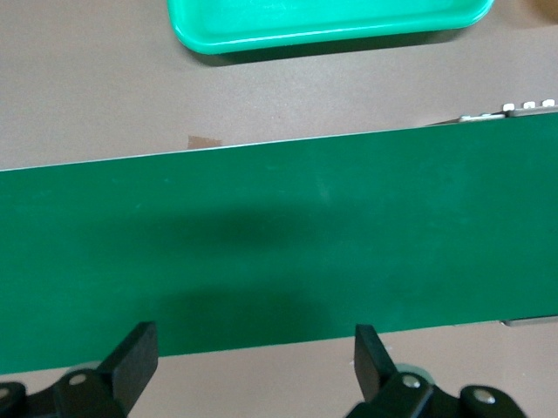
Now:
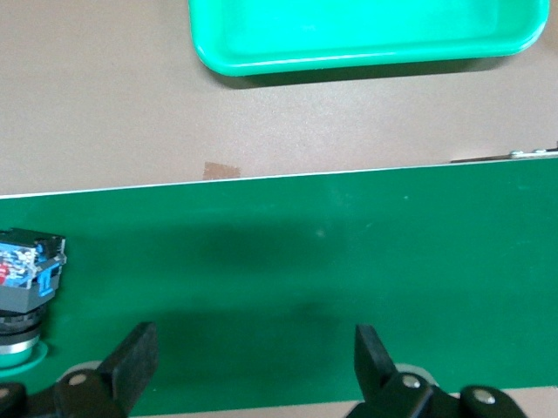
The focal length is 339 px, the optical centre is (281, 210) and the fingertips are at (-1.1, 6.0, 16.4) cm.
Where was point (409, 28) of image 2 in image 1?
[373, 4]
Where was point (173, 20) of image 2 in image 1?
[151, 2]
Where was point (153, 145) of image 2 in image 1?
[139, 122]
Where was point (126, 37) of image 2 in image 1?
[109, 20]
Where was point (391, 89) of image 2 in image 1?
[358, 62]
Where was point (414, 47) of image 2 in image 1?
[376, 22]
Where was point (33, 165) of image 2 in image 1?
[29, 144]
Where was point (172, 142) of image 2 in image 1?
[157, 118]
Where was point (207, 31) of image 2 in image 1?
[184, 12]
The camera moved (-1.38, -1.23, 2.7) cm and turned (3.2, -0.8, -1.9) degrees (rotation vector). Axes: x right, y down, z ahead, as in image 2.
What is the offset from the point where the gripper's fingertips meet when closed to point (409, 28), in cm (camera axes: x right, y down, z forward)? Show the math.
Match in image 1: (373, 4)
Lens distortion: small
With the camera's turn undone = (373, 4) rotated by (-3.2, 0.8, 1.9) degrees = (381, 31)
Shift in x = 381 - 409 = -28 px
Pixels from centre = 381 - 281 = 100 px
Depth = (focal length × move right - pixels from centre × move ahead) / shift = (339 × (-1.38) - 100 × 2.7) / (-28) = (-467.82 - 270) / (-28) = -737.82 / (-28) = 26.4 cm
Right of the camera ≈ 10.1 cm
Down from the camera ≈ -14.4 cm
Offset = (right, down, depth) - fingertips = (10.1, -14.4, 26.4) - (-1.1, 6.0, 16.4) = (11.2, -20.4, 10.0) cm
Between the fingers? no
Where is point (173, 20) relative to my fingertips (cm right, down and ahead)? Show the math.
Match in image 1: (151, 2)
Lens distortion: small
With the camera's turn undone = (151, 2) rotated by (-3.2, 0.8, 1.9) degrees = (167, 24)
Shift in x = 167 - 173 = -6 px, too small to triangulate
Depth ≈ 26.0 cm
Right of the camera ≈ -8.4 cm
Down from the camera ≈ -14.8 cm
Offset = (right, down, depth) - fingertips = (-8.4, -14.8, 26.0) - (-1.1, 6.0, 16.4) = (-7.3, -20.8, 9.6) cm
Between the fingers? no
